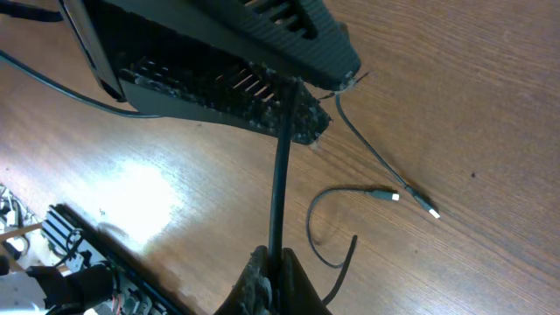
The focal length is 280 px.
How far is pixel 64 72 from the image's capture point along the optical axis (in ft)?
1.848

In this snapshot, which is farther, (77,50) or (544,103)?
(77,50)

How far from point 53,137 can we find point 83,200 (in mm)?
152

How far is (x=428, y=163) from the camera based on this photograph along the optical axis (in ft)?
1.111

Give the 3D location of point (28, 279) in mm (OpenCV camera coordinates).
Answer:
(-325, 160, 368)

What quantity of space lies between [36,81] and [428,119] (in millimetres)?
743

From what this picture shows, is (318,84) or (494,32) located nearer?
(318,84)

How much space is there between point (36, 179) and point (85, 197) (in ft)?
0.495

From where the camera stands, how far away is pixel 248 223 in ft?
1.379

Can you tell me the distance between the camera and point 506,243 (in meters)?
0.311

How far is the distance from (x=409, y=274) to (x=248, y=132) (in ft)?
0.931

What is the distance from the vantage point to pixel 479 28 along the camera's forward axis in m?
0.322

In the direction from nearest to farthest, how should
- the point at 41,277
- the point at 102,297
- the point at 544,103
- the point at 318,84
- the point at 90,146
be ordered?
the point at 318,84 → the point at 544,103 → the point at 41,277 → the point at 102,297 → the point at 90,146

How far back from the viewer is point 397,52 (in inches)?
13.84

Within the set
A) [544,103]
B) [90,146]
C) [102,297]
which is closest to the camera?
[544,103]

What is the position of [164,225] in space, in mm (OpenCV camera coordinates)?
(-188, 114, 474)

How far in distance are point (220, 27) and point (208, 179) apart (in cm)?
39.1

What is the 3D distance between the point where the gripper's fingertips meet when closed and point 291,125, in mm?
48

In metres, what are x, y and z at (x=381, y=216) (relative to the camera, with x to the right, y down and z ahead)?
(0.131, 0.075, 0.356)

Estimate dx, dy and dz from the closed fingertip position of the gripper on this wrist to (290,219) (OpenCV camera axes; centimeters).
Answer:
(1.8, 5.2, 30.3)

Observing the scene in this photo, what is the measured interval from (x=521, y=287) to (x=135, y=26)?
0.422 metres

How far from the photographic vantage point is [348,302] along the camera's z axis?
0.370 meters

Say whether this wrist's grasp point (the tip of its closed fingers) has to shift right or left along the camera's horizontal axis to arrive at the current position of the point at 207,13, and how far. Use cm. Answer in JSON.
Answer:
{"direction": "left", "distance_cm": 1.7}

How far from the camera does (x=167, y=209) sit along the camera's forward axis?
472 millimetres

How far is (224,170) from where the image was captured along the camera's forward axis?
435 mm

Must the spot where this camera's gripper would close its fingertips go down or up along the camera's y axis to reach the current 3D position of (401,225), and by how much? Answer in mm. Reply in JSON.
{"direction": "down", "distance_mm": 49}
